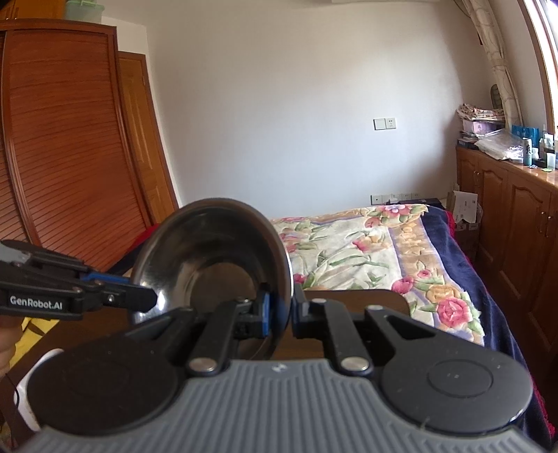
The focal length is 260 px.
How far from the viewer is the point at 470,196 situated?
140.6 cm

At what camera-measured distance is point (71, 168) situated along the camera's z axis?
843 mm

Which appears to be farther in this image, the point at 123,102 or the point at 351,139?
the point at 351,139

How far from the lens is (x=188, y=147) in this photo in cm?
216.4

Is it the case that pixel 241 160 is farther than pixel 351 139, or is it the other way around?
pixel 241 160

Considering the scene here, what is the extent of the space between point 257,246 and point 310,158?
1.899 m

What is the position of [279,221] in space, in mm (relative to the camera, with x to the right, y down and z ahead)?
(-8, -44, 1410)

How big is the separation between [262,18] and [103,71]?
131.9 cm

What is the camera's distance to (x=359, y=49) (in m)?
1.503

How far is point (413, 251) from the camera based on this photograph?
87.0 cm

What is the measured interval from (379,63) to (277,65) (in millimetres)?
785

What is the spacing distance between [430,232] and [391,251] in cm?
23.3

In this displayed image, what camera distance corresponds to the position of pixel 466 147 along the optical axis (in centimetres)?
142.1

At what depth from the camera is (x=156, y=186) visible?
2084 millimetres

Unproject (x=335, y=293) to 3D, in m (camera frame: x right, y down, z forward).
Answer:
(0.081, 0.094, 0.367)

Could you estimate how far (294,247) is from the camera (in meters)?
1.106

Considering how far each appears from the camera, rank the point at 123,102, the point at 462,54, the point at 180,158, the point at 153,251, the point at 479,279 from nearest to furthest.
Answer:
the point at 153,251
the point at 479,279
the point at 123,102
the point at 462,54
the point at 180,158

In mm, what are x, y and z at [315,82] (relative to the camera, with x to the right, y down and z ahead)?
(264, -1109, 1696)

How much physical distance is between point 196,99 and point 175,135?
0.397 metres

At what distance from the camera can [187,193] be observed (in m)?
2.366

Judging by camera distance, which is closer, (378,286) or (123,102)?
(378,286)

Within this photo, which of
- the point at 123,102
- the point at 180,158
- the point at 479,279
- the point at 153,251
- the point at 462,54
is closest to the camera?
the point at 153,251

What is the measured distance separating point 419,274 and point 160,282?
2.602ft
